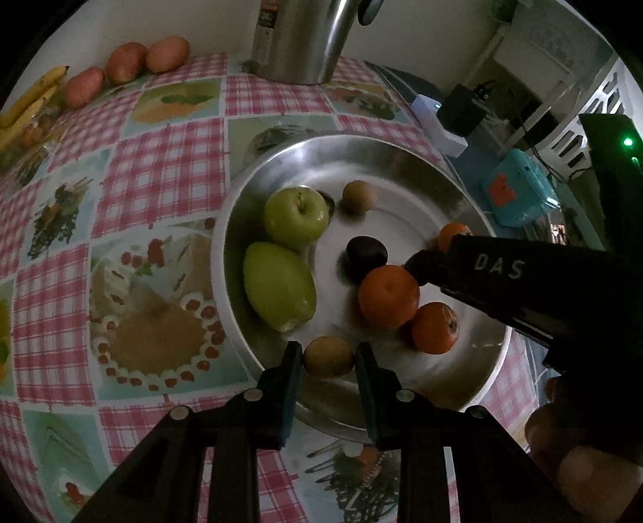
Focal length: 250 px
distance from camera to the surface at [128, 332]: 12.0 cm
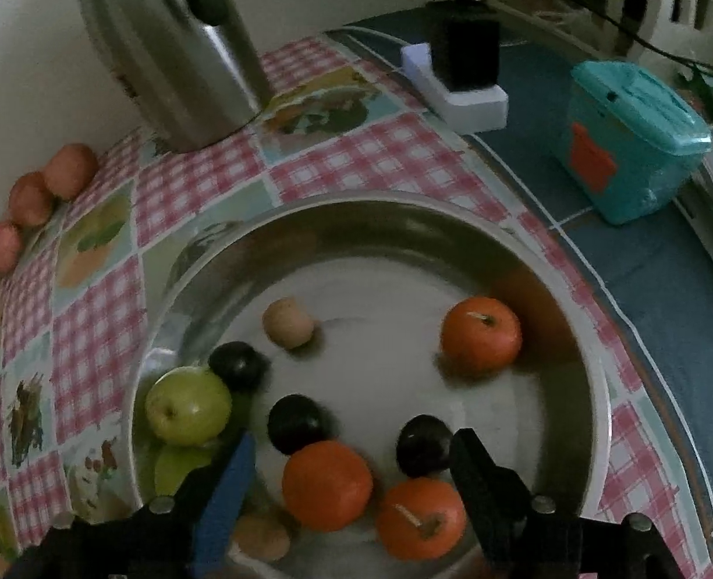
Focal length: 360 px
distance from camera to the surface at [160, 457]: 14.2 cm
